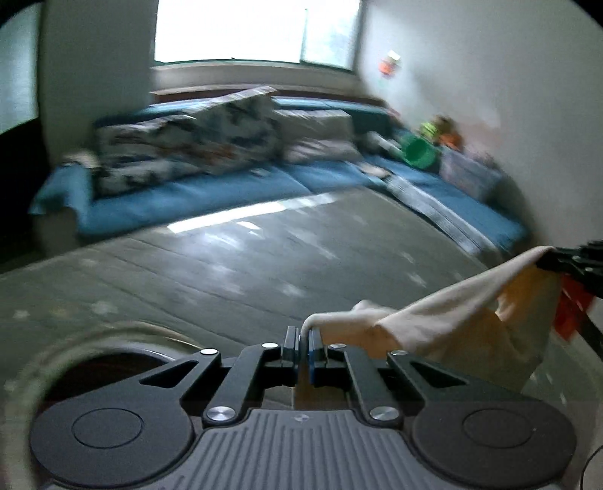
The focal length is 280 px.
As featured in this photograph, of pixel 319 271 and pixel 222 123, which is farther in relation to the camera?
pixel 222 123

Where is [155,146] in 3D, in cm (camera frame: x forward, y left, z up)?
(132.0, 83.2, 67.2)

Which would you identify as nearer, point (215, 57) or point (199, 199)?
point (199, 199)

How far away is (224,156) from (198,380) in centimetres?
162.8

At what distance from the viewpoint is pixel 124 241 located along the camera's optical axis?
1.291 feet

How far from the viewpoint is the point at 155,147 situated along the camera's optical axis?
1.32 meters

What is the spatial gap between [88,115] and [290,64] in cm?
186.9

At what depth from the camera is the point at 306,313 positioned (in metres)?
0.33

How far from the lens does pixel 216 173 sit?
1.45 meters

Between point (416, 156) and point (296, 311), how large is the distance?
2.02 meters

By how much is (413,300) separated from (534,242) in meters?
1.86

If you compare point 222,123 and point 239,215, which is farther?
point 222,123

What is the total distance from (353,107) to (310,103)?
0.39 meters

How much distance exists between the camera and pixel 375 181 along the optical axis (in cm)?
159.4

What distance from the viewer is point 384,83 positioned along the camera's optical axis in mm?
2282

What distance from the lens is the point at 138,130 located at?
1.25 metres

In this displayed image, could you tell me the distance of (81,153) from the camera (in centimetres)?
110.2

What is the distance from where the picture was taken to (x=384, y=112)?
214.1 cm

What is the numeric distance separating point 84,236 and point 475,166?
221.8 cm

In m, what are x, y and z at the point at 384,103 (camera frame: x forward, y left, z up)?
(2.374, -0.808, 1.609)

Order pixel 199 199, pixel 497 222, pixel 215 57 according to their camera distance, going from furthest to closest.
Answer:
pixel 215 57, pixel 497 222, pixel 199 199

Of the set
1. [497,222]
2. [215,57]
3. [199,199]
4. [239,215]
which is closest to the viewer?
[239,215]

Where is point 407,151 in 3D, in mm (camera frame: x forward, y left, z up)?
(1941, -806, 879)
